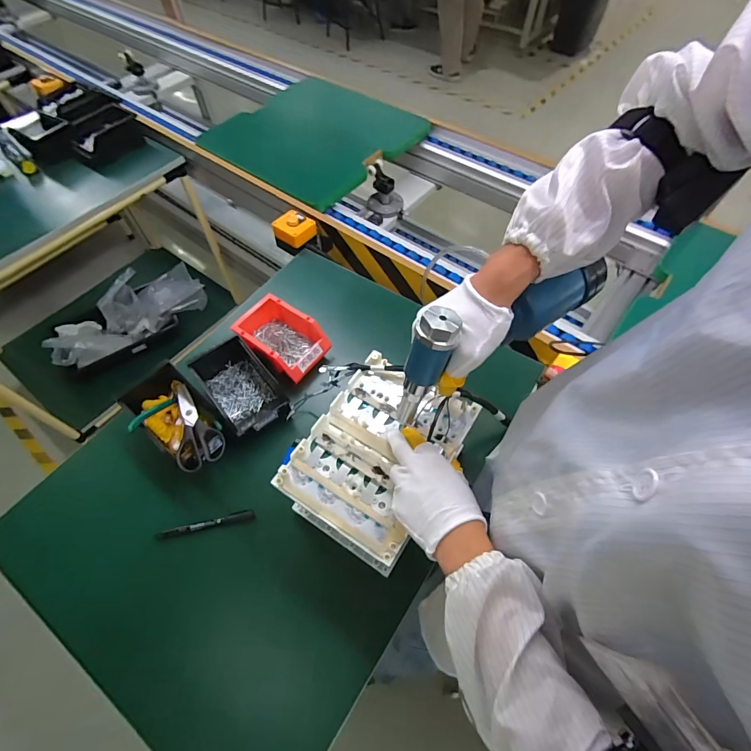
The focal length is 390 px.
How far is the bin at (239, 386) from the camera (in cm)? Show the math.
Edge pixels: (216, 346), (264, 427)
Actual size ≈ 16.7 cm
Apparent size = √((264 − 216)² + (427 − 346)²) = 94 px
Distance from the camera = focal length × actual size / apparent size = 390 × 16.7 / 94 = 69.3 cm
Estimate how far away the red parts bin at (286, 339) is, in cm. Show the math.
Edge pixels: (251, 307), (317, 365)
Actual size ≈ 16.3 cm
Apparent size = √((317 − 251)² + (365 − 307)²) = 88 px
Distance from the camera = focal length × actual size / apparent size = 390 × 16.3 / 88 = 72.2 cm
